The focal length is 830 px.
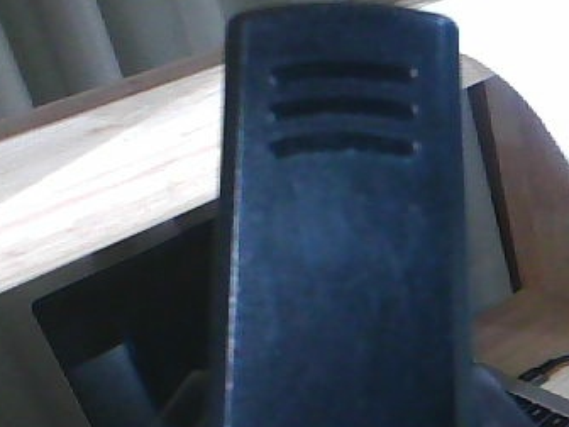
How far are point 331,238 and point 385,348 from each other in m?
0.014

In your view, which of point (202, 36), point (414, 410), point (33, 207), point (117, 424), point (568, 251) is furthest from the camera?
point (568, 251)

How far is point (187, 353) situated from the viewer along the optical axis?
620mm

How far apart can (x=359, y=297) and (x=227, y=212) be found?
0.018m

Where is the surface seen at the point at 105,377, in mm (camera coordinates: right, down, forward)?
(-124, 114, 600)

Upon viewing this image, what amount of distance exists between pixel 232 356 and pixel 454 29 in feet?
0.156

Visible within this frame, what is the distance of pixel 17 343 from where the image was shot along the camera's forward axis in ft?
2.242

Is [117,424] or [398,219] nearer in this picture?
[398,219]

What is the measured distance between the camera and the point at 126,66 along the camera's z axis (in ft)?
2.334

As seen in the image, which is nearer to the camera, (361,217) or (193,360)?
(361,217)

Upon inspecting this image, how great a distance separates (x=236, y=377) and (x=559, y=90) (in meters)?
0.319

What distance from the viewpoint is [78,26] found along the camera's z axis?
0.668 metres

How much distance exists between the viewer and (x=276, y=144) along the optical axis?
99 millimetres

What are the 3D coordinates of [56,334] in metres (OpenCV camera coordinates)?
(-0.159, 0.085, 0.606)

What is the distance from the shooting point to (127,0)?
27.91 inches

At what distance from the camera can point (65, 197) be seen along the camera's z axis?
1.046 ft

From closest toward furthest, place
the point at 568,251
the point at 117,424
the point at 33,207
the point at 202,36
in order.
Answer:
the point at 33,207
the point at 117,424
the point at 202,36
the point at 568,251

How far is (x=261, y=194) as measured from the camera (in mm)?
97

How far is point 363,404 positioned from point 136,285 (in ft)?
1.846

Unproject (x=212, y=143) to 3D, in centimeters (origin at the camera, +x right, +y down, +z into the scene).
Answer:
(-2.9, -2.8, 34.1)

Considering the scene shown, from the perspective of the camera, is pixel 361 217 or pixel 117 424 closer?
pixel 361 217

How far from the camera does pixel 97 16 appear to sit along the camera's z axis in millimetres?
673
